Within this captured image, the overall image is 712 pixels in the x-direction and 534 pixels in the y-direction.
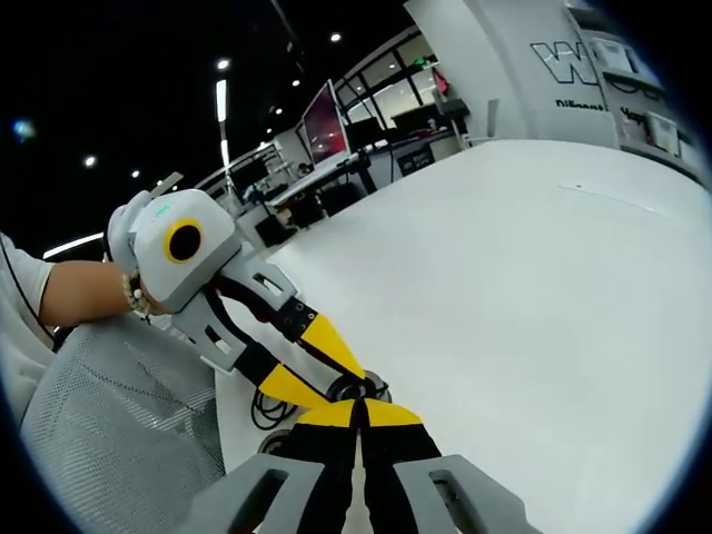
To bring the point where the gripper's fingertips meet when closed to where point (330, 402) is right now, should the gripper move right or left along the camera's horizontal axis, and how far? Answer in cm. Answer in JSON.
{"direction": "left", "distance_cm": 2.1}

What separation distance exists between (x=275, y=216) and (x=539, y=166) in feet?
10.963

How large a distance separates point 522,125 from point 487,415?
2028mm

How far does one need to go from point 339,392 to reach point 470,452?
0.088 meters

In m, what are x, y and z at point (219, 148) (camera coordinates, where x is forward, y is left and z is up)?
(3.342, 2.621, 2.485)

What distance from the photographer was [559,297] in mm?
133

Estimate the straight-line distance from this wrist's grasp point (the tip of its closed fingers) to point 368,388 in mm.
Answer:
8

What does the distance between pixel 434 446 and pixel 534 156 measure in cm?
61.2

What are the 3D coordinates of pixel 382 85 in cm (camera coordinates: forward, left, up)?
(268.7, -35.1, 301.0)

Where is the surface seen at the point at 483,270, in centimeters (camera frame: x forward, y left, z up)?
(19.5, -11.4, 0.9)

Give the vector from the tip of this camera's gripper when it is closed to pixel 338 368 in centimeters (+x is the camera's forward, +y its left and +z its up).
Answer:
(1.5, 1.7, 0.7)

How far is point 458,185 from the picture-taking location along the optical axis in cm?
39.4

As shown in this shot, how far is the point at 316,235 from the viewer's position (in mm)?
485

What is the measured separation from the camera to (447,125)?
73.03 inches

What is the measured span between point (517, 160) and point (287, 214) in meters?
3.410

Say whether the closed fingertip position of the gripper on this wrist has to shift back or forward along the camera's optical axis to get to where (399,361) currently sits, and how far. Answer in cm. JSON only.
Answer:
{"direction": "forward", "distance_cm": 3.7}

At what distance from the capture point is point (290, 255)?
453mm

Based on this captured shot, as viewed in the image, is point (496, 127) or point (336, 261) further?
point (496, 127)

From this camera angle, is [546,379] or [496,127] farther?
[496,127]

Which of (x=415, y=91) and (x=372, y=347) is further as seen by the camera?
(x=415, y=91)

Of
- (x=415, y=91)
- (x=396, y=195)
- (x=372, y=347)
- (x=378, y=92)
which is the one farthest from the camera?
(x=378, y=92)

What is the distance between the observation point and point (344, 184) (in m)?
2.079

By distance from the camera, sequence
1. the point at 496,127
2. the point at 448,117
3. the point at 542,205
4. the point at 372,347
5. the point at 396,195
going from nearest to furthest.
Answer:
the point at 372,347 < the point at 542,205 < the point at 396,195 < the point at 496,127 < the point at 448,117

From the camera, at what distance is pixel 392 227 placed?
0.352 m

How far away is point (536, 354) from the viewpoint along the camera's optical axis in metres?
0.114

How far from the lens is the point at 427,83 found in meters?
2.229

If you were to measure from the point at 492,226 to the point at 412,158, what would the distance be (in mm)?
1863
